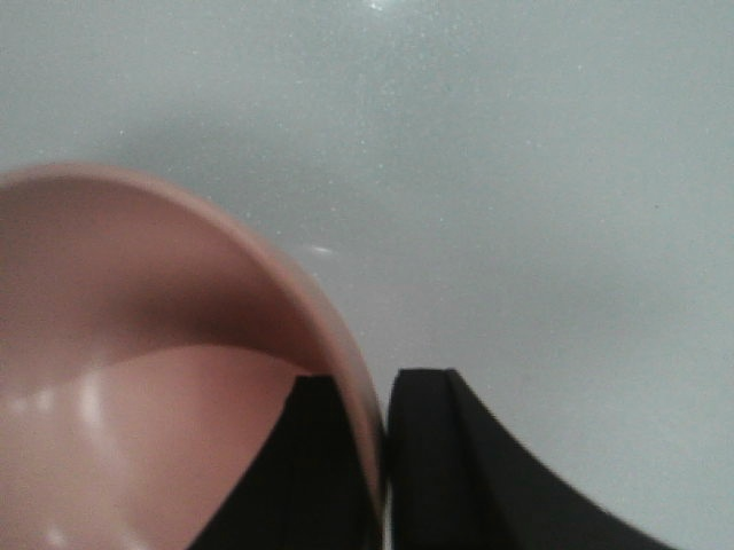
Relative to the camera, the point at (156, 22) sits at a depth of 21.2 cm.
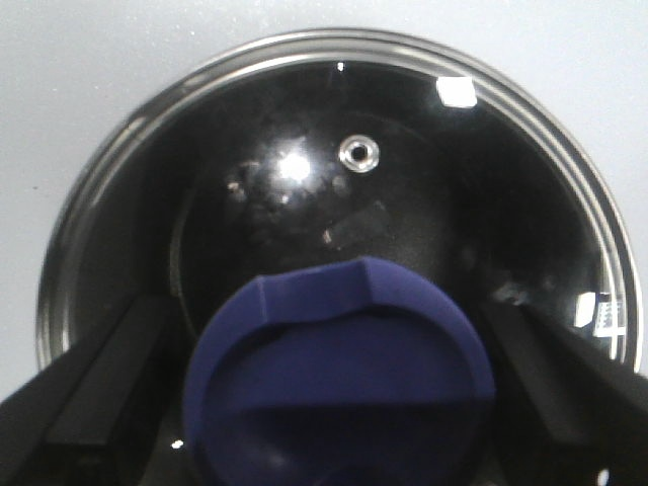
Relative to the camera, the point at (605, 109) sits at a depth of 22.6 cm.
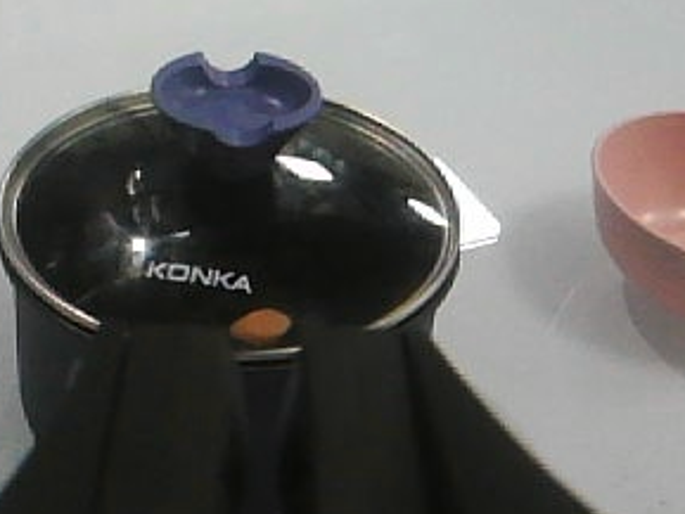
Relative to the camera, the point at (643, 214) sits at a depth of 57.4 cm.
